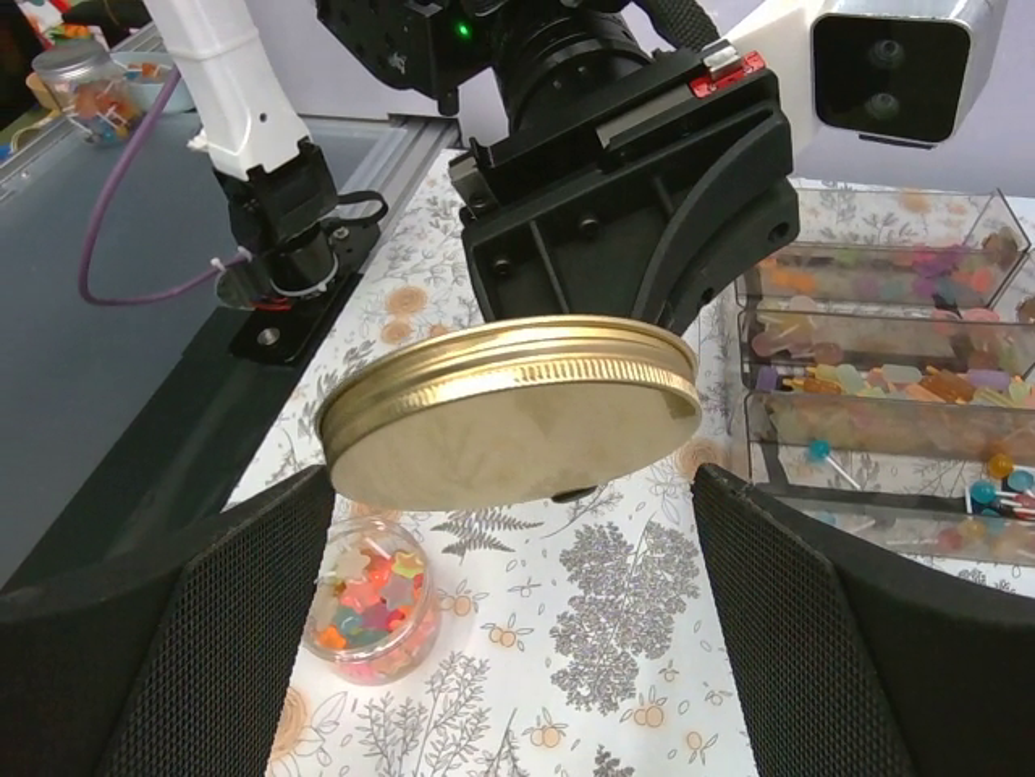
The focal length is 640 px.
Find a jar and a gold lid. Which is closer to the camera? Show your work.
Jar: at (372, 622), depth ≈ 36.6 cm
Gold lid: at (523, 408), depth ≈ 11.4 cm
Depths: 11.4 < 36.6
Answer: gold lid
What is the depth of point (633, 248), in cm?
18.8
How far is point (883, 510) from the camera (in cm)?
42.6
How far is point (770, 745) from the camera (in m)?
0.104
